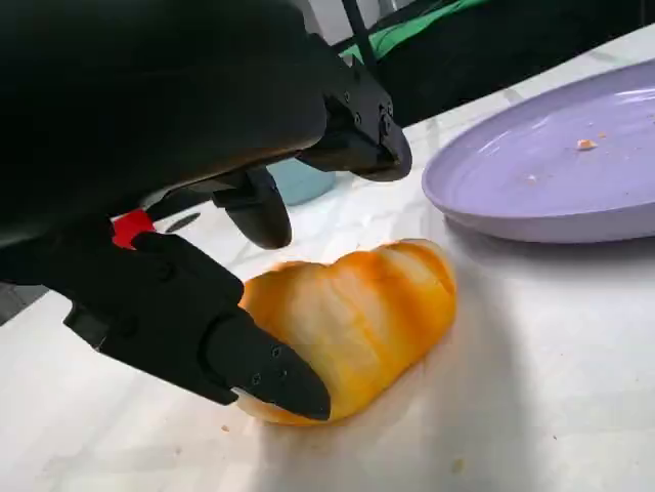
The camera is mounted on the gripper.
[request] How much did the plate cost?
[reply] I can't tell the plate's price from a photo.
[request] Straight-line distance, pixel [303, 448] to the bread seen at [353, 323], in cm? Reply in plain English.
[reply] Measured point to point, pixel [303, 448] and the bread seen at [353, 323] are 5.1 cm apart.
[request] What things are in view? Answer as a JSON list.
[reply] ["black gripper", "bread roll", "purple plate", "teal object", "red object", "green cloth-like material", "white table surface"]
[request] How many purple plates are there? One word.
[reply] One
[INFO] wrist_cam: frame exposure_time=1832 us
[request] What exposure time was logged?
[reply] 1832 us
[request] what is distance of the bread seen at [353, 323] to the camera
In cm, please. Reply in plain English.
[reply] Looking through the camera, the bread seen at [353, 323] is about 13.8 cm away.
